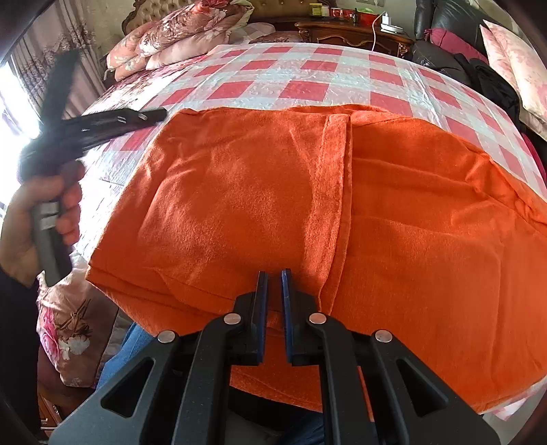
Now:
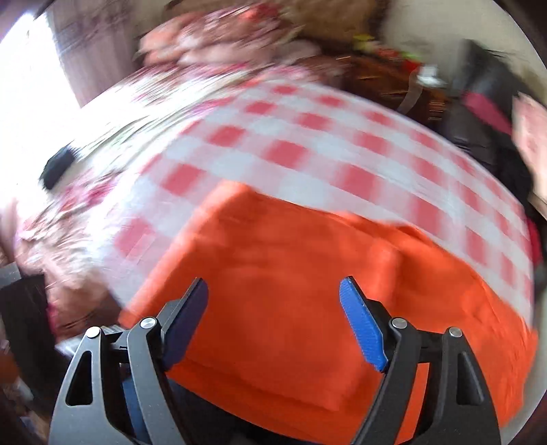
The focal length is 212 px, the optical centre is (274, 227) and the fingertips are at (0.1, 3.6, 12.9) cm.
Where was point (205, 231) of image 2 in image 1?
[150, 157]
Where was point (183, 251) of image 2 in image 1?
[130, 180]
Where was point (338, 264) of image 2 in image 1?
[282, 142]
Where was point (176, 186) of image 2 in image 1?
[133, 144]
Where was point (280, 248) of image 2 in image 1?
[221, 145]
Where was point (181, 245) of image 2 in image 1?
[130, 179]
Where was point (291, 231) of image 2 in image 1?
[232, 129]
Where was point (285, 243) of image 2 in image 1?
[225, 140]
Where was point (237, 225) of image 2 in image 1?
[179, 140]
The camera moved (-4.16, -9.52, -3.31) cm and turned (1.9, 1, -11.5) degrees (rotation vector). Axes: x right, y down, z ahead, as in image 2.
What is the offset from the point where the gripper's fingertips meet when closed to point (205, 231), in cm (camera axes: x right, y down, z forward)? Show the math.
Same point in image 1: (150, 157)
Lens distortion: too large to triangulate
Depth by eye ~ 21.8 cm
Right of the camera ~ -7.3 cm
Down from the camera ~ 0.4 cm
Offset = (right, down, depth) - fingertips = (-7.3, 0.4, 21.8) - (0.1, 3.6, 12.9) = (-7.4, -3.2, 8.9) cm
Between the fingers? no
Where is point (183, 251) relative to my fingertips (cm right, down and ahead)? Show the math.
Same point in image 1: (130, 180)
Lens distortion: too large to triangulate
Depth by eye ~ 21.1 cm
Right of the camera ~ -9.8 cm
Down from the camera ~ 2.5 cm
Offset = (right, down, depth) - fingertips = (-9.8, 2.5, 21.1) - (0.1, 3.6, 12.9) = (-9.9, -1.1, 8.2) cm
Between the fingers? no
